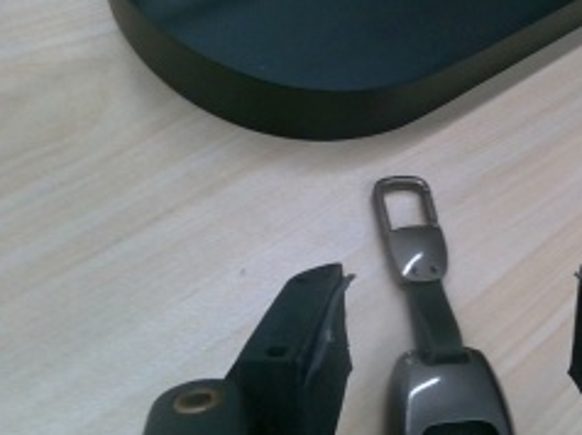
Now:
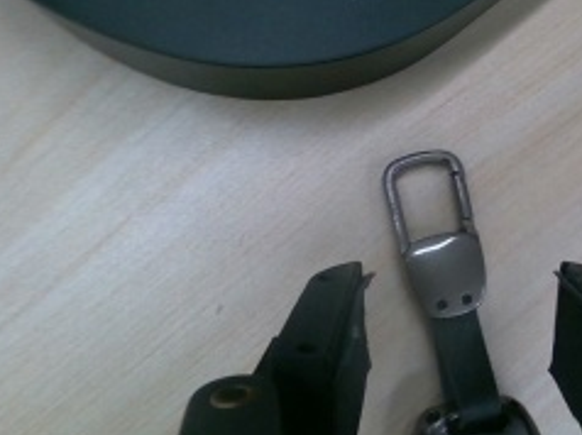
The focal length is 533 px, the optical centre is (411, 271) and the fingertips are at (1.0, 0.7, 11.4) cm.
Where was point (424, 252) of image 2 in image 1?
[403, 236]
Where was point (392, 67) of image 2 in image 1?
[381, 125]
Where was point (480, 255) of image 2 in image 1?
[444, 246]
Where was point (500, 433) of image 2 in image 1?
[463, 365]
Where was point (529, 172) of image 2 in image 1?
[477, 201]
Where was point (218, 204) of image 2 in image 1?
[249, 200]
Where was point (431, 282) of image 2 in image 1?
[407, 256]
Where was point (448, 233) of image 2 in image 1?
[420, 227]
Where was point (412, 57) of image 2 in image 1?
[395, 122]
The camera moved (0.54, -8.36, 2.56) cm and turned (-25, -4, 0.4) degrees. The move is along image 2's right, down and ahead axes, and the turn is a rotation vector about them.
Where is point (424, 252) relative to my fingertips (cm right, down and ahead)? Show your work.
Match in image 1: (403, 236)
Lens distortion: small
Corrected for the turn = (403, 236) rotated by (25, 4, -0.4) degrees = (441, -22)
Shift in y = -22 - 252 = -274 px
Pixels from centre = -22 - 271 = -293 px
Depth = (focal length * move down - pixels from centre * move ahead) / shift = (533 * (-8.36) - (-293) * 2.56) / (-274) = (-4455.88 - (-750.08)) / (-274) = -3705.8 / (-274) = 13.5 cm
Right of the camera = (x - centre x) * depth / focal length = (424 - 411) * 13.5 / 533 = 0.3 cm
Down from the camera = (y - centre y) * depth / focal length = (252 - 271) * 13.5 / 533 = -0.5 cm
Offset = (right, down, depth) - fingertips = (0.3, -0.5, 13.5) - (1.0, 0.7, 11.4) = (-0.7, -1.2, 2.1) cm
Is that point where the fingertips would close? no
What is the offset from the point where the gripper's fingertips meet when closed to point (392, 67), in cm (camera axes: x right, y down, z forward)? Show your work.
Match in image 1: (381, 125)
Lens distortion: small
Corrected for the turn = (381, 125) rotated by (25, 4, -0.4) degrees = (414, -181)
Shift in y = -181 - 67 = -248 px
Pixels from centre = -181 - 271 = -452 px
Depth = (focal length * move down - pixels from centre * move ahead) / shift = (533 * (-8.36) - (-452) * 2.56) / (-248) = (-4455.88 - (-1157.12)) / (-248) = -3298.76 / (-248) = 13.3 cm
Right of the camera = (x - centre x) * depth / focal length = (392 - 411) * 13.3 / 533 = -0.5 cm
Down from the camera = (y - centre y) * depth / focal length = (67 - 271) * 13.3 / 533 = -5.1 cm
Offset = (right, down, depth) - fingertips = (-0.5, -5.1, 13.3) - (1.0, 0.7, 11.4) = (-1.5, -5.8, 1.9) cm
Is that point where the fingertips would close? no
